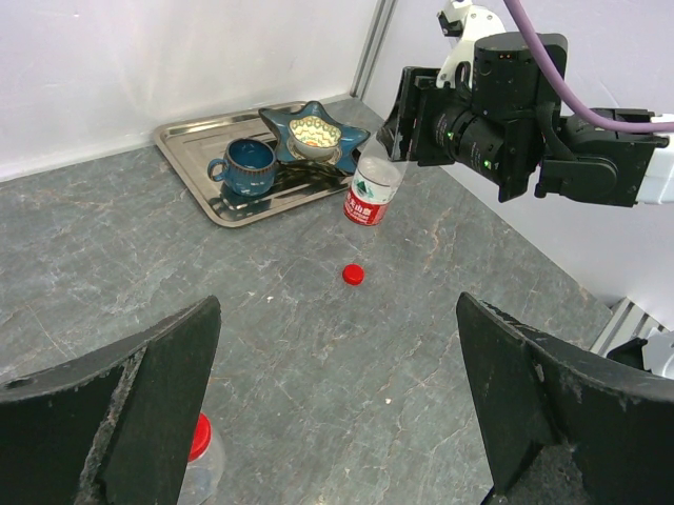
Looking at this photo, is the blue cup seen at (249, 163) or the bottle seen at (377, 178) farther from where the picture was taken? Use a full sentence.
Comparing the blue cup seen at (249, 163) with the bottle seen at (377, 178), the object at greater depth is the blue cup.

